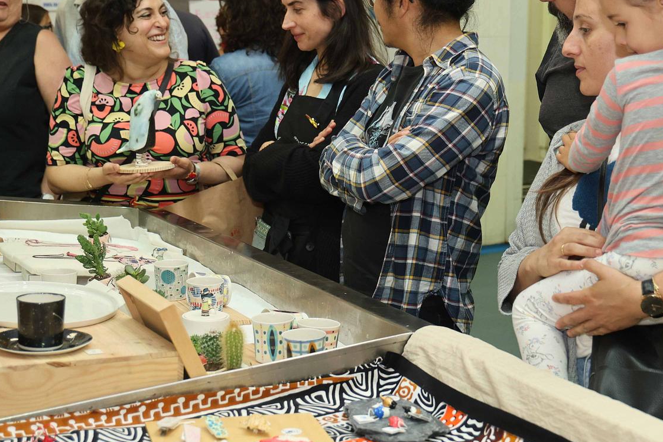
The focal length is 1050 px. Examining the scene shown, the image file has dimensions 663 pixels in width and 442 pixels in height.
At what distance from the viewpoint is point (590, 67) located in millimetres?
2057

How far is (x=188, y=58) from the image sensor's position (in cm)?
437

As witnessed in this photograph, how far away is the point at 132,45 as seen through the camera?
11.0 feet

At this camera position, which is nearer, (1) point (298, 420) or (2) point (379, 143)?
(1) point (298, 420)

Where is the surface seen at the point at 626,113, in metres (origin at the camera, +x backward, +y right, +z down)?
(-1.82, 0.52, -0.19)

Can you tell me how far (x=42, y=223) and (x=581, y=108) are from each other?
5.07 ft

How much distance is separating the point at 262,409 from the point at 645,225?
0.75 meters

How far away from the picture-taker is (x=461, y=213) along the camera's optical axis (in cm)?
255

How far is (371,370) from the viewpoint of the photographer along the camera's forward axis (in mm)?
1846

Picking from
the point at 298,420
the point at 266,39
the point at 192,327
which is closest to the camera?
the point at 298,420

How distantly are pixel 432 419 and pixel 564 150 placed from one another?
66 cm

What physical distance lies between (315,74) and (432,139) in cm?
83

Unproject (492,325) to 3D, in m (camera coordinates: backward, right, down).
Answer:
(-5.29, 0.82, 0.53)

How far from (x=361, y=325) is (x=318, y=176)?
88 centimetres

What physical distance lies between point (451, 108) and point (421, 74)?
196 millimetres

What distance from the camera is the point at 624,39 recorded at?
1875 mm

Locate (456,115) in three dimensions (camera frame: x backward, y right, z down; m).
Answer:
(-2.38, 0.29, -0.24)

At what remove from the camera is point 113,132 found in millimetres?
3302

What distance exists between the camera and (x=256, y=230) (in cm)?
340

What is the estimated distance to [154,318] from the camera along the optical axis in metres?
1.86

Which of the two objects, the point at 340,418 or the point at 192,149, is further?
the point at 192,149

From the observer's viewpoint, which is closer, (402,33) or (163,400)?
(163,400)

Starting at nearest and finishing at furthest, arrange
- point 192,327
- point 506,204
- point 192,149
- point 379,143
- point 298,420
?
point 298,420 → point 192,327 → point 379,143 → point 192,149 → point 506,204
